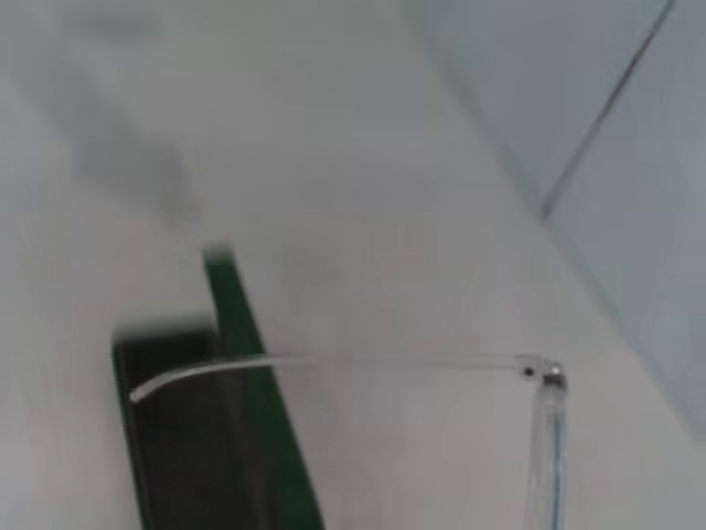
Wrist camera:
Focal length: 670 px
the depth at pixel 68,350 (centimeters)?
About 38.9 centimeters.
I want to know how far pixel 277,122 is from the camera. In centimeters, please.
It's about 57.8 centimeters away.
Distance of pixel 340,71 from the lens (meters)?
Looks like 0.653 meters.
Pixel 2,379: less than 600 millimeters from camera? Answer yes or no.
Yes.
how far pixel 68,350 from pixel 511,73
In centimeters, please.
roughly 45.6 centimeters
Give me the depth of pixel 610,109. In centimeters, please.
Roughly 52.8 centimeters.
